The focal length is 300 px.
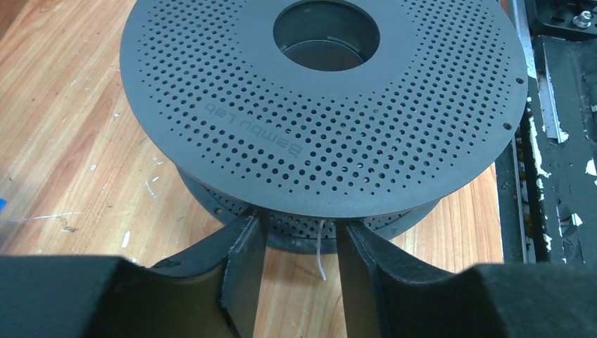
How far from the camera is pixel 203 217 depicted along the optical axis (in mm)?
176

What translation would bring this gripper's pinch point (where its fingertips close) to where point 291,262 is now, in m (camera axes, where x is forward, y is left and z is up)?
(0.017, 0.006, -0.031)

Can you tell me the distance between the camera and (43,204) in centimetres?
17.5

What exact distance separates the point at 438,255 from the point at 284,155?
11.3 centimetres

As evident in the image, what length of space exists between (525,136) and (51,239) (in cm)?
31.1

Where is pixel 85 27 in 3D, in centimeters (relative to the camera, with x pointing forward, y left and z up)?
(23.9, 17.4, 11.6)

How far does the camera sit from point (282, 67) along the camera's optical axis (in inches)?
5.51

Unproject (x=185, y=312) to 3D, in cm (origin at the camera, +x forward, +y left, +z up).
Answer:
(5.3, 2.1, -2.5)

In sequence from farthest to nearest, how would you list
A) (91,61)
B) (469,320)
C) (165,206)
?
(91,61) > (165,206) > (469,320)

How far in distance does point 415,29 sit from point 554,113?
147mm

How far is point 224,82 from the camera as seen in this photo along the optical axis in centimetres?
13.5

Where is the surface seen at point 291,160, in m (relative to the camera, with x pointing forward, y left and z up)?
(0.118, 0.005, 0.004)

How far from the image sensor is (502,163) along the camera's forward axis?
21.9 cm

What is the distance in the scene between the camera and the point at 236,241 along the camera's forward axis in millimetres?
94

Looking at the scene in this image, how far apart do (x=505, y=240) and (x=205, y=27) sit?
211 millimetres

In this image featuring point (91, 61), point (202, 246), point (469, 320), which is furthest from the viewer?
point (91, 61)

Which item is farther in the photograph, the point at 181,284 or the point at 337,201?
the point at 337,201

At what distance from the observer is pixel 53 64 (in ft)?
0.725

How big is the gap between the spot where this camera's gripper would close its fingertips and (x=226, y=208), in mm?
47

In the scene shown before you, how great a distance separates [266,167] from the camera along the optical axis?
118mm

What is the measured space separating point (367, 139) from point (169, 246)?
12.2 centimetres

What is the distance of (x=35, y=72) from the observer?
21.7 cm

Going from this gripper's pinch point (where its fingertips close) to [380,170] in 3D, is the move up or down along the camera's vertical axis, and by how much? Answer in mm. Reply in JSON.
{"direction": "up", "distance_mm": 19}

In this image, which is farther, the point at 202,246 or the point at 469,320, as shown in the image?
the point at 202,246

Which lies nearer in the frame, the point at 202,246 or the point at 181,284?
the point at 181,284

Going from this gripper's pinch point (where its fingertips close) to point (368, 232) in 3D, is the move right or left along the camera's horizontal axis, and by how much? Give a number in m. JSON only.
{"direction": "right", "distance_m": 0.023}

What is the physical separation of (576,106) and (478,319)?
0.900 ft
